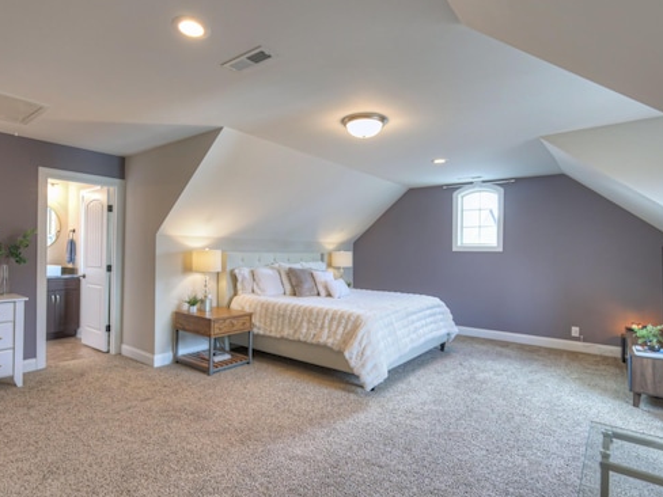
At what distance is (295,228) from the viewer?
5.80 m

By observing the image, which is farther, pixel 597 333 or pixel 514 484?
pixel 597 333

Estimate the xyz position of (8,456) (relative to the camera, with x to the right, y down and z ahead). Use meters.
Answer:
(-1.95, 1.26, 2.25)

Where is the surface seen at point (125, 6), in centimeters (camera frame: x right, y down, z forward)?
(-92, -108, 171)

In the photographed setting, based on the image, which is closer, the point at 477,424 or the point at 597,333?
the point at 477,424

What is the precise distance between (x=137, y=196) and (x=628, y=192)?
16.1ft

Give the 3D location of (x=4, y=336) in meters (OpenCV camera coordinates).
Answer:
(-2.89, 0.77, 3.30)

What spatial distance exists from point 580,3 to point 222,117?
260 centimetres

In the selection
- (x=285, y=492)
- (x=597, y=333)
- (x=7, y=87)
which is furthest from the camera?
(x=597, y=333)

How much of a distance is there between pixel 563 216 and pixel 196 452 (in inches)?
202

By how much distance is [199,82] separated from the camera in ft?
8.23

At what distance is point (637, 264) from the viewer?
4.86m

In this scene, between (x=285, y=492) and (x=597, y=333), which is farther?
(x=597, y=333)

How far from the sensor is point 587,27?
137 cm

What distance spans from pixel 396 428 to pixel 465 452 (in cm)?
50

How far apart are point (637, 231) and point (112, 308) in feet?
20.7

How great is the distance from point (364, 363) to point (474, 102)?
7.48 ft

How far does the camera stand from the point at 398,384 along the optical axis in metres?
3.78

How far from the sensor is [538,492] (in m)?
2.14

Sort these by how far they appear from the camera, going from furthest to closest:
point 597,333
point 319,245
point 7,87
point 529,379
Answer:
1. point 319,245
2. point 597,333
3. point 529,379
4. point 7,87

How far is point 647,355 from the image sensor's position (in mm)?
3398

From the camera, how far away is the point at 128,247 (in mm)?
4451

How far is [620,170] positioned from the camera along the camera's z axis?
11.1 ft
